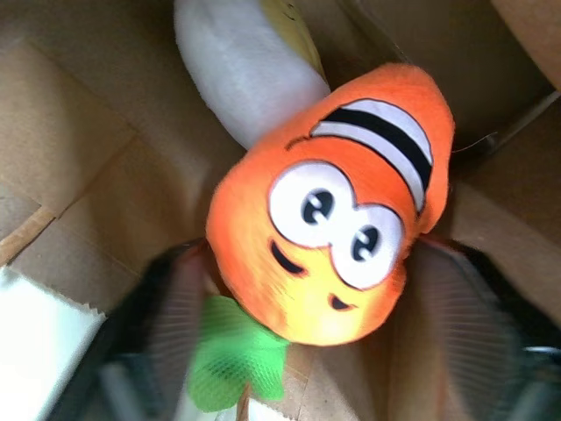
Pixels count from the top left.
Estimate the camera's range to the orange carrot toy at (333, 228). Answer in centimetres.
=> I'd say 8.4 cm.
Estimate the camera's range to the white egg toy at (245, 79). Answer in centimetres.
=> I'd say 11.7 cm.
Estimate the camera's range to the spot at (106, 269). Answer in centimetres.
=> I'd say 9.9 cm.
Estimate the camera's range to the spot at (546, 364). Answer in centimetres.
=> I'd say 6.1 cm.
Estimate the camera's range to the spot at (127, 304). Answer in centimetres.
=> I'd say 7.0 cm.
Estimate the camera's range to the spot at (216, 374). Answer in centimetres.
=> I'd say 10.4 cm.
